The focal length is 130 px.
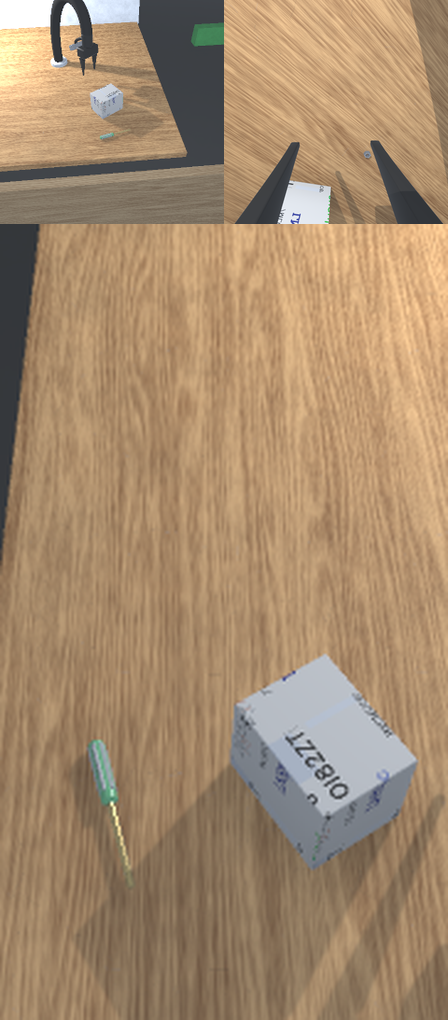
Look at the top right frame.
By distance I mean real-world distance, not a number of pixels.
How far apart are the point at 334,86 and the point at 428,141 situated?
16.4 cm

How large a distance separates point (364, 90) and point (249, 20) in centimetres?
15.4

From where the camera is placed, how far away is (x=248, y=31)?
0.144 m

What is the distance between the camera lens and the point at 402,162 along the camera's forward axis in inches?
8.42

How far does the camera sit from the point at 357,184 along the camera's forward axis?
0.775 ft

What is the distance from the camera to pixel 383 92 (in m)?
0.169

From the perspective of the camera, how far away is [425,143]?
0.652 feet

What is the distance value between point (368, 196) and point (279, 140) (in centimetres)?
19.7

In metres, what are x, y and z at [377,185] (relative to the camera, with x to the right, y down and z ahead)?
(0.076, 0.134, 0.236)

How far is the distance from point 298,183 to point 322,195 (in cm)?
4.9

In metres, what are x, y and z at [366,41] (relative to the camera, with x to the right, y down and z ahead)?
(0.034, -0.080, 0.146)

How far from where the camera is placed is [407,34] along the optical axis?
0.144m

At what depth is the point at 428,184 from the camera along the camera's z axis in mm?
232

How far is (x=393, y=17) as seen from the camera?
13.8cm

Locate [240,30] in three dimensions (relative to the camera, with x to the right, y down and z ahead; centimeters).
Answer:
(-10.9, -9.3, 14.4)

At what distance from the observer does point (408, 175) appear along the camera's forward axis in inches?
8.87

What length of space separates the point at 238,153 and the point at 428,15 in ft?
1.058
